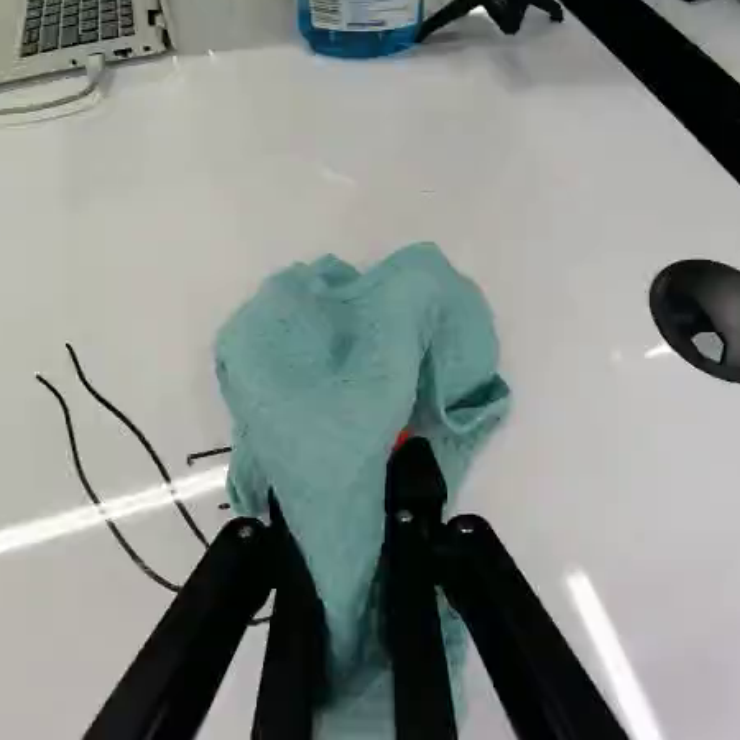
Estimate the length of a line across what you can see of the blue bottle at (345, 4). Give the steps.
Physical size ≈ 10.5 cm
Edges: (296, 4), (421, 4)
Apparent size = 421 − 296 = 125 px
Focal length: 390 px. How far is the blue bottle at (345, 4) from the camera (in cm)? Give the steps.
Distance = focal length × physical size ÷ apparent size = 390 × 10.5 ÷ 125 = 32.8 cm
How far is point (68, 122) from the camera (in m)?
0.313
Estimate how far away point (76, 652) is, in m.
0.173
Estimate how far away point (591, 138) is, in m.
0.313
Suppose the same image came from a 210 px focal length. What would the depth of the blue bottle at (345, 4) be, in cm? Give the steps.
Distance = focal length × physical size ÷ apparent size = 210 × 10.5 ÷ 125 = 17.6 cm
